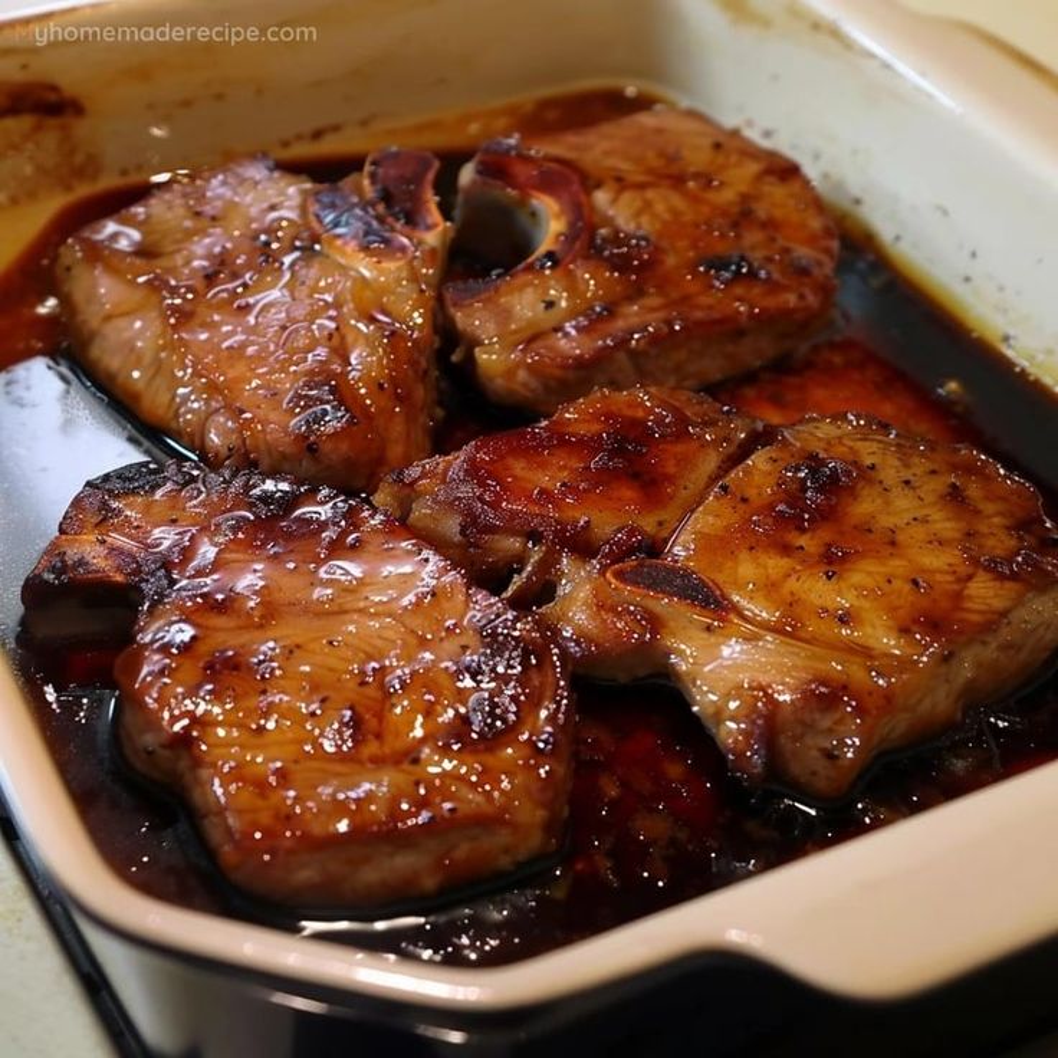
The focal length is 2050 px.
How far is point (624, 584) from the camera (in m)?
0.46
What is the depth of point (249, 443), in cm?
50.6
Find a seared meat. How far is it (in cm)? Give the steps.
Position in the image: (316, 684)
Edge pixels: (71, 508), (554, 848)
Apparent size = sqrt((554 - 71)^2 + (848 - 508)^2) = 591 px
Actual size ≈ 12.5 cm
Distance = focal length * actual size / apparent size = 2050 * 12.5 / 591 = 43.4 cm
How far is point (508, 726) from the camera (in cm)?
42.9
